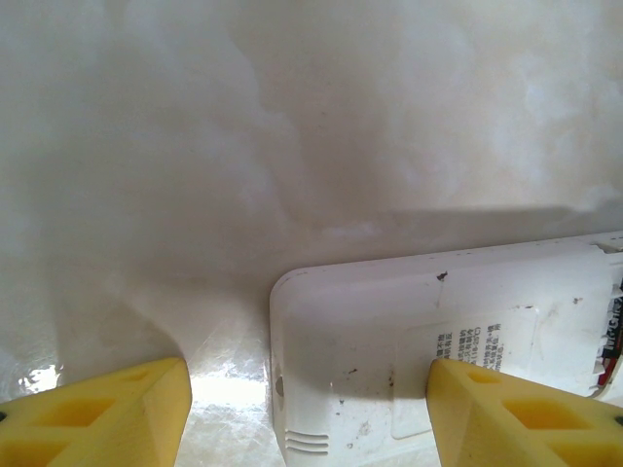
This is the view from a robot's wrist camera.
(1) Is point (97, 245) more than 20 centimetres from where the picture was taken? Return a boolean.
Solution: false
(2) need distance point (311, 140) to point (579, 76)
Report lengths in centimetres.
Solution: It's about 8.2 centimetres.
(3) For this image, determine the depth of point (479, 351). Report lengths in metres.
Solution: About 0.096 metres.
